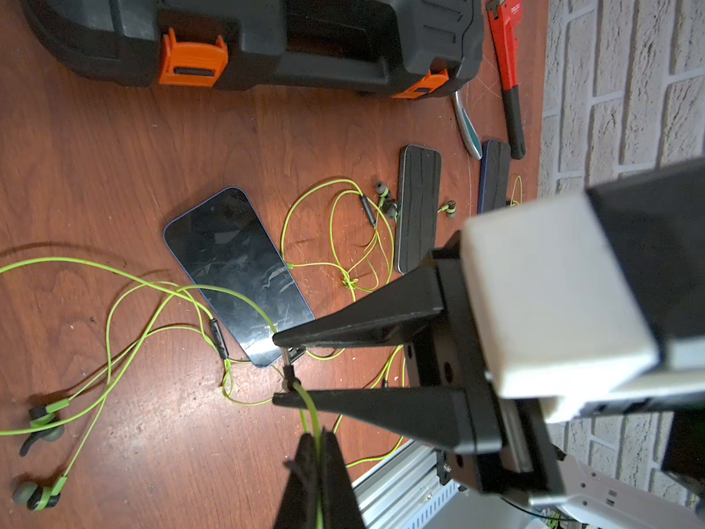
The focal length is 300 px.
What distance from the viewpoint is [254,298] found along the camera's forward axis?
25.3 cm

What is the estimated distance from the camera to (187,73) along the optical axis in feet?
0.577

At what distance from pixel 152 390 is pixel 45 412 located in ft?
0.206

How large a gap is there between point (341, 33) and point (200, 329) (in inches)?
10.58

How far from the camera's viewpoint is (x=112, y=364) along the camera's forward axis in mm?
197

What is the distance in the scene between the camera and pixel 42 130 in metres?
0.166

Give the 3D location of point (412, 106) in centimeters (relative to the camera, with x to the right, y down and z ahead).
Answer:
(7.1, -18.2, 37.9)

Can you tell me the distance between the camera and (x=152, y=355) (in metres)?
0.214

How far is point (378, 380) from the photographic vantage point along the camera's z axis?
0.379 meters

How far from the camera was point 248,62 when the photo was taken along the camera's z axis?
7.32 inches

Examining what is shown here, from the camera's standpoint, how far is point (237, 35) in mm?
170

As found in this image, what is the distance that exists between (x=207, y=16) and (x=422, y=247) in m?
0.317

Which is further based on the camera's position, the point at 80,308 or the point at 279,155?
the point at 279,155

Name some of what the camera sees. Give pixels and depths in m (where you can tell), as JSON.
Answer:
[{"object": "yellow-green cord", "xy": [309, 407]}, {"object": "glossy blue-edged phone", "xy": [235, 274], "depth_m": 0.241}, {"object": "ribbed black phone", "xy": [418, 211], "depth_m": 0.393}]

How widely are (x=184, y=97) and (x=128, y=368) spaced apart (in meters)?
0.198

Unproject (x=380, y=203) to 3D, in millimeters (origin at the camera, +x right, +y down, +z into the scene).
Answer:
(31, -66, 354)

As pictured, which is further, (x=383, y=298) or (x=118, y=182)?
(x=118, y=182)

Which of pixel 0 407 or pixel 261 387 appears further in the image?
pixel 261 387
